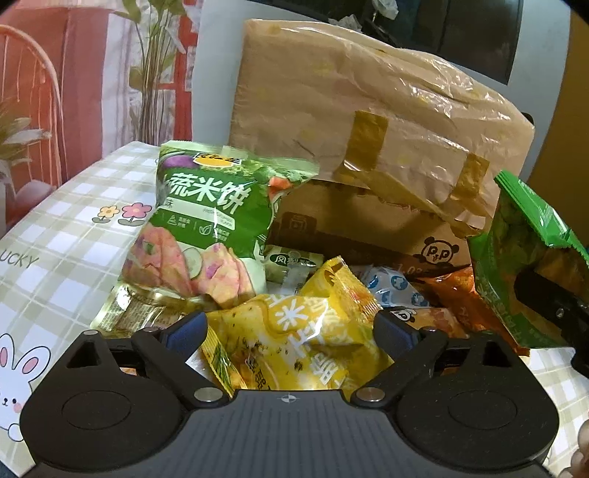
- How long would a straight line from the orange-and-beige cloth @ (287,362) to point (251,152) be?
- not in the image
- Camera-to-green rice-cracker bag @ (206,228) range?
- 0.178 metres
